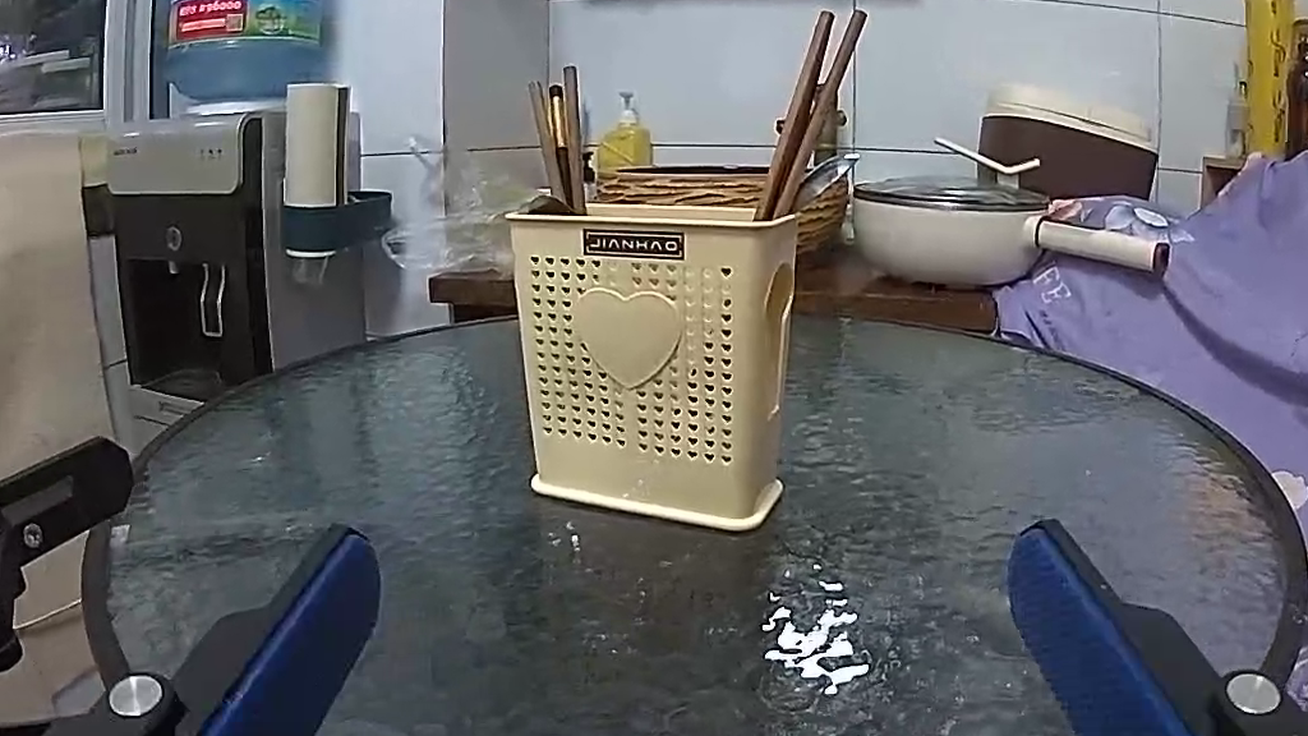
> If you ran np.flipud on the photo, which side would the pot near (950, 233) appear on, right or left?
right
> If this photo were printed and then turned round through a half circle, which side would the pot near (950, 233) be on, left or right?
left
